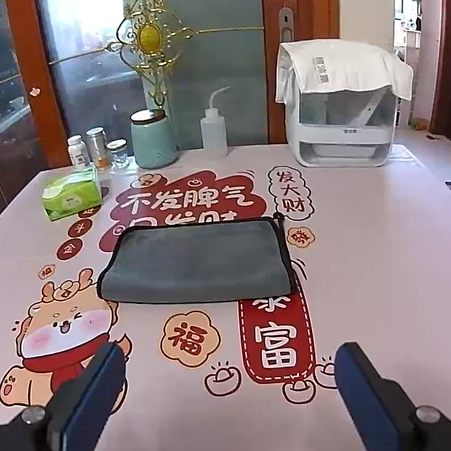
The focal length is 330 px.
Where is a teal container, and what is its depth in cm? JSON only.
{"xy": [153, 141], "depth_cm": 77.9}
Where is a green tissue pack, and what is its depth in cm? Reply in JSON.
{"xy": [72, 193], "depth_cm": 67.0}
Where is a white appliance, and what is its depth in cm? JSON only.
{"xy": [338, 89], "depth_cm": 60.5}
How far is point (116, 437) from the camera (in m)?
0.34
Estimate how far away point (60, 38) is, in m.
0.69
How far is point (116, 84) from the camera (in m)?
0.80
